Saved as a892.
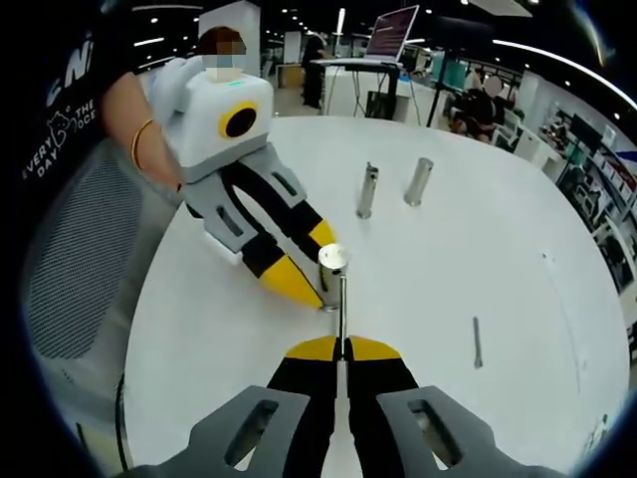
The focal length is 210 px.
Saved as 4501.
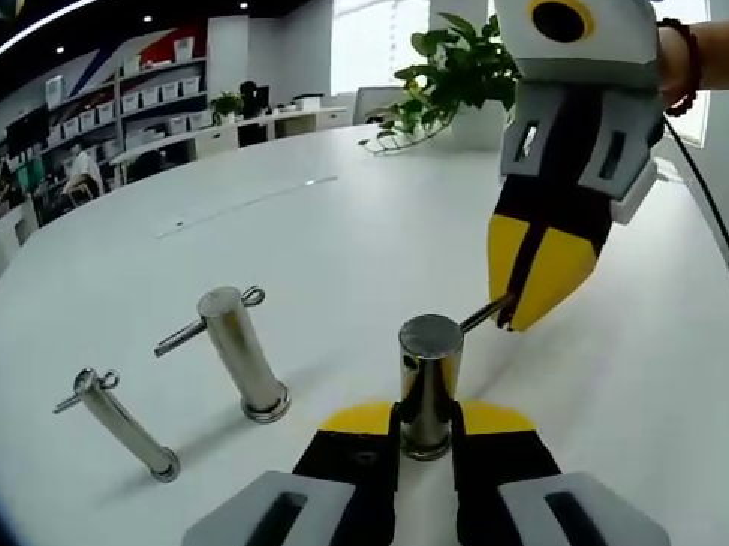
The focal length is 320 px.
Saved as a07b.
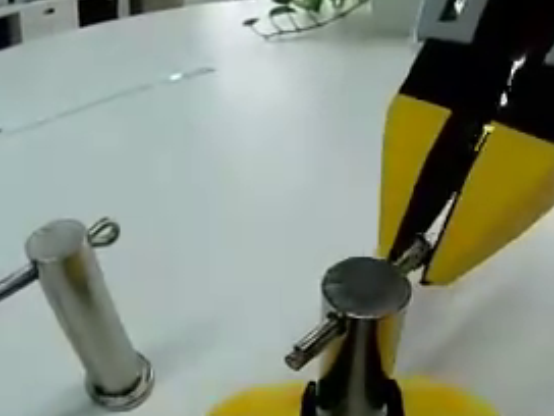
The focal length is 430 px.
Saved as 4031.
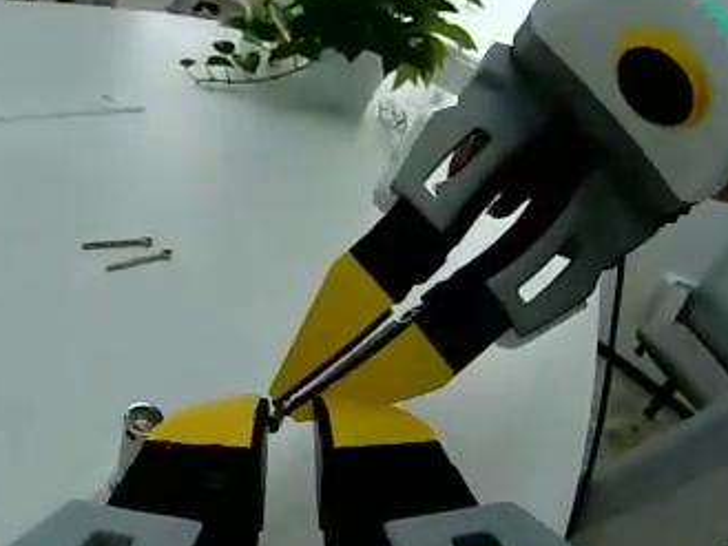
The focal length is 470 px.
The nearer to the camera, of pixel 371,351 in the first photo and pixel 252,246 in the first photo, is pixel 371,351 in the first photo.
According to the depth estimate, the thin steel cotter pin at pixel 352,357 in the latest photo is 5.6 inches from the camera.
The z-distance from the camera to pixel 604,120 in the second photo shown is 3.8 inches.
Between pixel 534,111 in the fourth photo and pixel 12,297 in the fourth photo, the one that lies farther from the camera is pixel 12,297 in the fourth photo.
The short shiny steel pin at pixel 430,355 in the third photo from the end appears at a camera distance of 3.4 inches.
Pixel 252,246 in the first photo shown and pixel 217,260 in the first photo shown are 3.7 inches apart.
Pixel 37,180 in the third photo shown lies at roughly 10.5 inches from the camera.
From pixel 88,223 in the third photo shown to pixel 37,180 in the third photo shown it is 3.1 inches.
